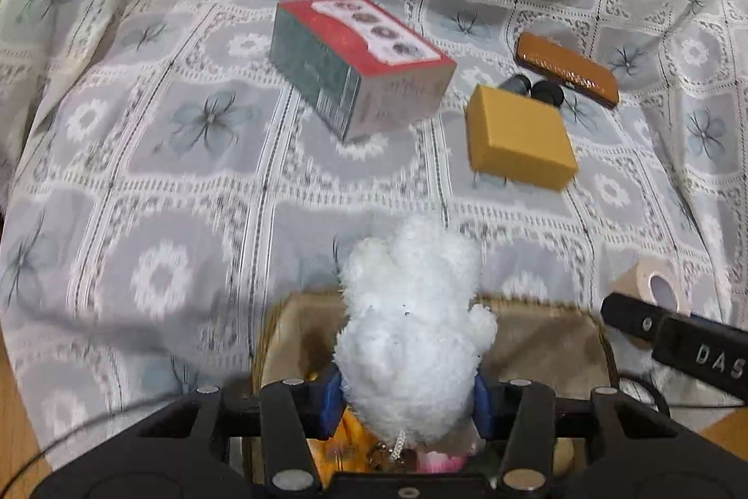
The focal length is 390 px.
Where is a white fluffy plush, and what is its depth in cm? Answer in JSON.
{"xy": [413, 339], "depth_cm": 12.6}
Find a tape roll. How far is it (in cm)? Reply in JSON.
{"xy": [650, 282], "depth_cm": 17.7}
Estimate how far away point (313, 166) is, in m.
0.257
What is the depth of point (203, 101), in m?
0.258
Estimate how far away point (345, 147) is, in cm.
27.3
